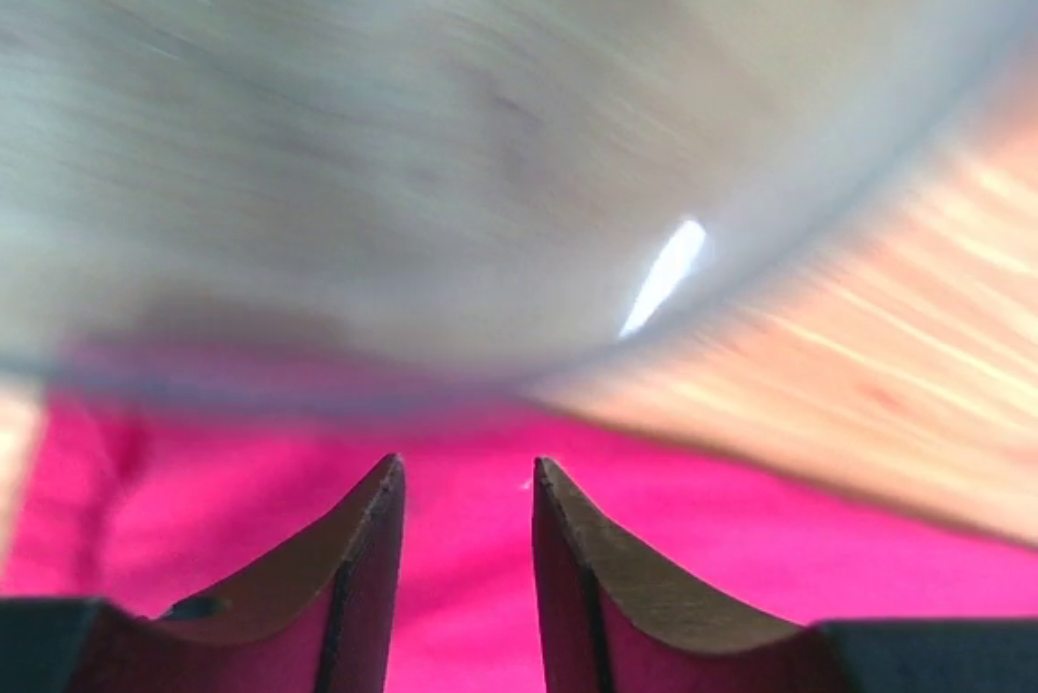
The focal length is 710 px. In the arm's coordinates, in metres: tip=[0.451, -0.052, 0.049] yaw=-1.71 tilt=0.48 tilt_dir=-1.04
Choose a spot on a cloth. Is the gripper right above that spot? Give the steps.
Cloth: pixel (143, 509)
Where the gripper would land: (414, 389)
Gap right in the image ≈ -0.067 m
Gap up in the image ≈ -0.017 m
Image right, in the arm's axes = (cos(yaw), sin(yaw)) = (cos(-1.71), sin(-1.71)) = (-0.139, -0.990)
Image up, in the arm's axes = (-sin(yaw), cos(yaw)) = (0.990, -0.139)
Move = gap right · image right + gap up · image up = -0.067 · (-0.139, -0.990) + (-0.017) · (0.990, -0.139) = (-0.008, 0.069) m
Goal = tip + move = (0.451, -0.052) + (-0.008, 0.069) = (0.443, 0.017) m
Length of the move = √((-0.008)² + 0.069²) = 0.069 m
Lined up (within 0.02 m)? 0.069 ≥ 0.02, so no
